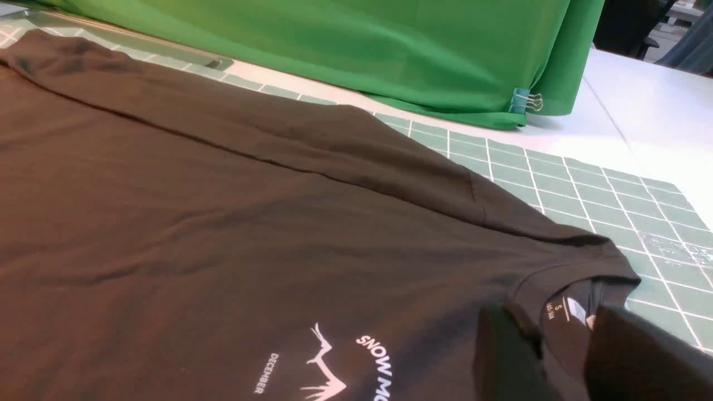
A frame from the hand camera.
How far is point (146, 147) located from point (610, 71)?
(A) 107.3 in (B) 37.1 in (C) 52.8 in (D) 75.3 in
B

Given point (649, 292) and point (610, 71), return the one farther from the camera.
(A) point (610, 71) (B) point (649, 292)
A

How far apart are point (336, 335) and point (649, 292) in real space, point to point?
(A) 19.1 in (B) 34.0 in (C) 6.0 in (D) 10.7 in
D

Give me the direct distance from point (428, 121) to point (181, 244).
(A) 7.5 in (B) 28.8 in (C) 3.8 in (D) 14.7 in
D

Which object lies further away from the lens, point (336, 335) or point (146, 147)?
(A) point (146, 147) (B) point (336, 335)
A

